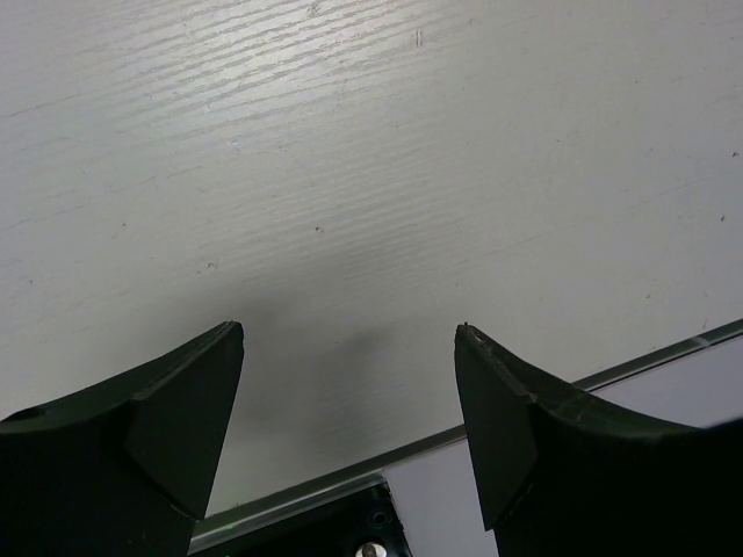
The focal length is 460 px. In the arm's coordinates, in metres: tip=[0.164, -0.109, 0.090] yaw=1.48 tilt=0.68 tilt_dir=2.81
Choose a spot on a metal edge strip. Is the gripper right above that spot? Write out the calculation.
Metal edge strip: pixel (249, 516)
Spot straight below the gripper: (321, 280)
Offset right in the picture ~ -0.044 m
Offset up in the picture ~ -0.137 m
Picture right, in the arm's axes = (cos(yaw), sin(yaw)) = (cos(1.48), sin(1.48)) = (0.091, 0.996)
Picture up, in the arm's axes = (-sin(yaw), cos(yaw)) = (-0.996, 0.091)
Move = offset right * picture right + offset up * picture up = -0.044 * (0.091, 0.996) + (-0.137) * (-0.996, 0.091) = (0.132, -0.056) m
Target = tip + move = (0.164, -0.109) + (0.132, -0.056) = (0.296, -0.165) m
Distance to move = sqrt(0.132**2 + (-0.056)**2) = 0.143 m
Lined up (within 0.02 m)? 0.143 >= 0.02, so no
